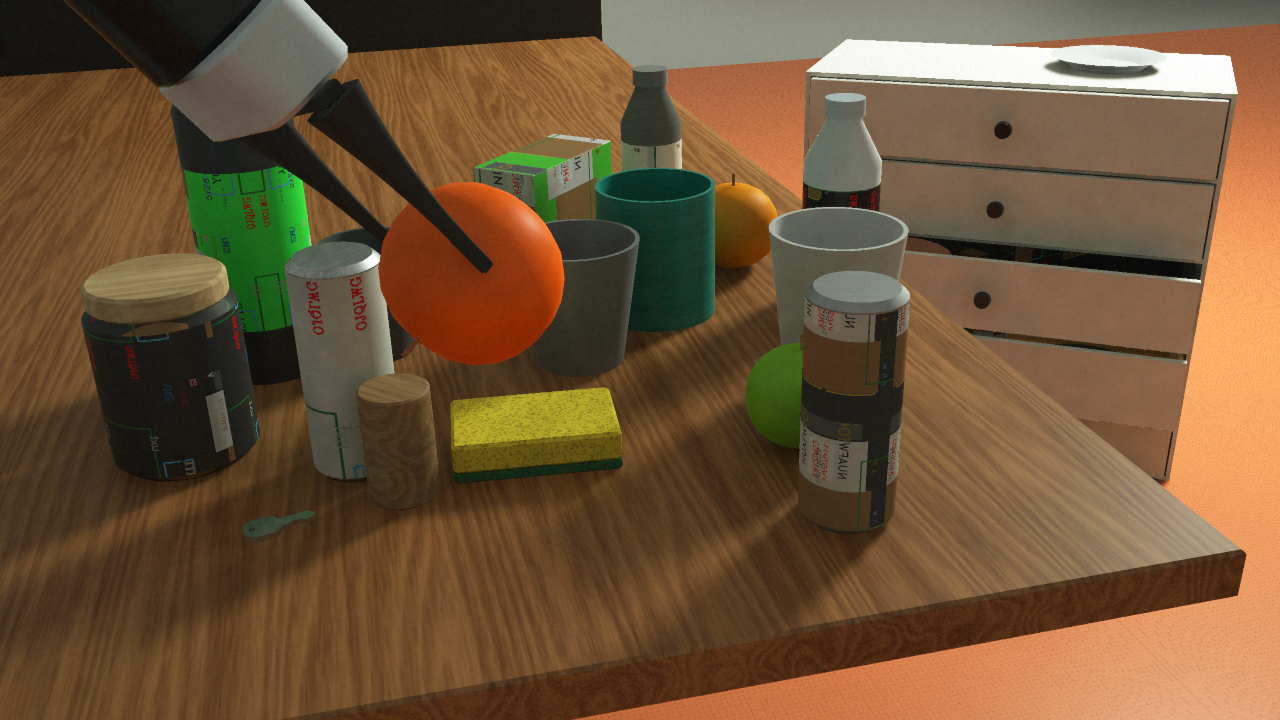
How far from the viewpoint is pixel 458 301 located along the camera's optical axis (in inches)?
20.36

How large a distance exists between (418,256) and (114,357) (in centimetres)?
27.3

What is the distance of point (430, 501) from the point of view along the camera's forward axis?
0.706m

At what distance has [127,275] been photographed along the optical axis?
0.721 meters

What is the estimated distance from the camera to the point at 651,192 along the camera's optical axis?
0.966m

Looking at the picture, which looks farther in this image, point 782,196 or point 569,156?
point 782,196

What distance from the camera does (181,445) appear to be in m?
0.720

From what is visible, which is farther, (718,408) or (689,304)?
(689,304)

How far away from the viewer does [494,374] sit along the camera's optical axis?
0.860m

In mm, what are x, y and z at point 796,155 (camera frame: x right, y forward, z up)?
(502, 3962, 656)

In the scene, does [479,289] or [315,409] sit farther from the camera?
[315,409]

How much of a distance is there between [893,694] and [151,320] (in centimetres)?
117.4

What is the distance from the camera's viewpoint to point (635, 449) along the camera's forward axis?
2.480ft

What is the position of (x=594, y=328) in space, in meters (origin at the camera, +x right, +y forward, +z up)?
(-0.031, 0.834, 0.021)

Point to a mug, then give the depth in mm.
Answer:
[666, 243], 893 mm

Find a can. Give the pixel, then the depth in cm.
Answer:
[338,346], 68.7 cm

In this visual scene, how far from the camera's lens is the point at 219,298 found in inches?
28.20

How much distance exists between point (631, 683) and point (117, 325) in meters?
0.355

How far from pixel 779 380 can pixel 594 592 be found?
0.179 m
